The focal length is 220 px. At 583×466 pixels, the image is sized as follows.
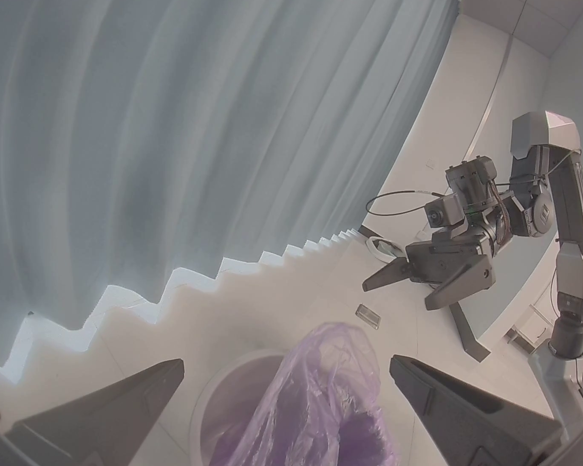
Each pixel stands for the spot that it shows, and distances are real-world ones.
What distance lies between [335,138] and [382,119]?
492 millimetres

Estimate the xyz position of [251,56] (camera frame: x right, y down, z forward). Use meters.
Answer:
(-0.087, -0.411, 0.434)

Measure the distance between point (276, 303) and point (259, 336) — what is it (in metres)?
0.179

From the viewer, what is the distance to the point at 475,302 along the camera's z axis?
3.876 ft

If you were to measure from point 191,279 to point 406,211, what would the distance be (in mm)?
2081

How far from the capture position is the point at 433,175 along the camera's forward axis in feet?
6.293

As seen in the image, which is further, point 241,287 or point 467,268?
point 241,287

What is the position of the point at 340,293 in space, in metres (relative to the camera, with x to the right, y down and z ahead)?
(0.231, 0.279, 0.994)

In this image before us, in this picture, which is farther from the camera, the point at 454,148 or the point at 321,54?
the point at 454,148

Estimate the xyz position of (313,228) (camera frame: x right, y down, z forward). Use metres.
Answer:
(0.121, -0.023, 1.218)

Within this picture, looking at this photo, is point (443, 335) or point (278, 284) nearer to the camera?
point (278, 284)

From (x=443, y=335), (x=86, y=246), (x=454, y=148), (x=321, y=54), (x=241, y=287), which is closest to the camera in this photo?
(x=86, y=246)

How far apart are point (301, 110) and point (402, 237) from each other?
1921 mm

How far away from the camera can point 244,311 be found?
63.5 centimetres

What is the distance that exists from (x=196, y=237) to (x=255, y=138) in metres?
0.314

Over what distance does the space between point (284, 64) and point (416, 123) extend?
6.465ft

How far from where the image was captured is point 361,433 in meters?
0.205

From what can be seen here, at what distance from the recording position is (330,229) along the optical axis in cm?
146.7

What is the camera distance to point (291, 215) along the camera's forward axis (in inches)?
36.12

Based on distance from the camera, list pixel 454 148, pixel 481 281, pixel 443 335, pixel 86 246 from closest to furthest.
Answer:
pixel 481 281 < pixel 86 246 < pixel 443 335 < pixel 454 148

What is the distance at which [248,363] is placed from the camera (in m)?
0.225

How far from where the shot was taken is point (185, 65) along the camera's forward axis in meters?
0.303

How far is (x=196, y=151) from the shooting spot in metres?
0.364
